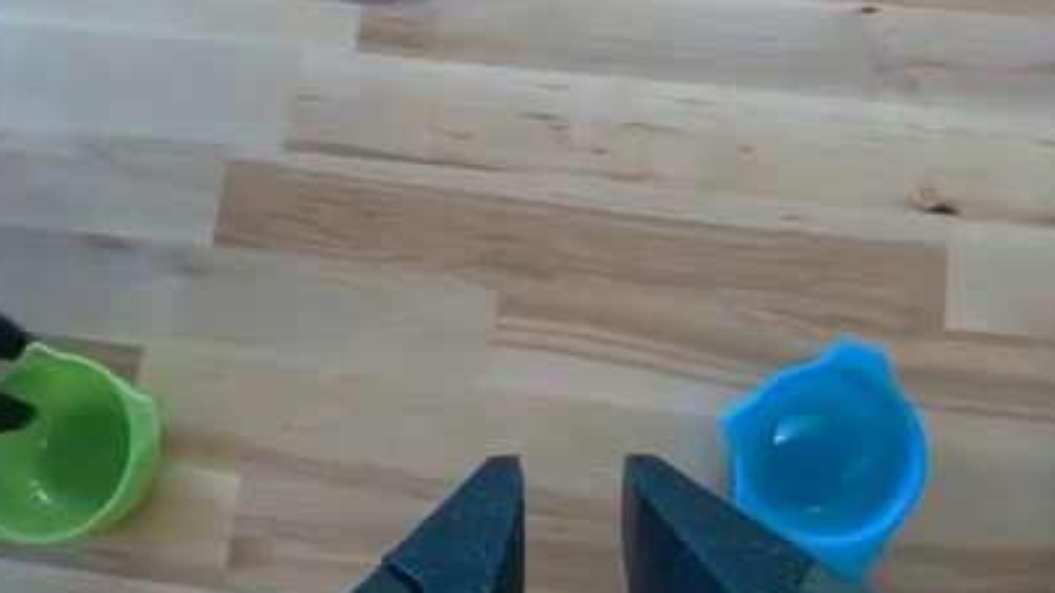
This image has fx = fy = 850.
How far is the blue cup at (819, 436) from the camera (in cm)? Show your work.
Actual size ≈ 6.3 cm
Edge pixels: (752, 391), (915, 500)
Size in the image = √((915 - 752)² + (500 - 391)²) = 196 px
Depth = focal length · actual size / size in the image = 850 · 6.3 / 196 = 27.3 cm
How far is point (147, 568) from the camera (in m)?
0.319
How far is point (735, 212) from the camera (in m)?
0.334
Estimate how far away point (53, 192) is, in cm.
35.3
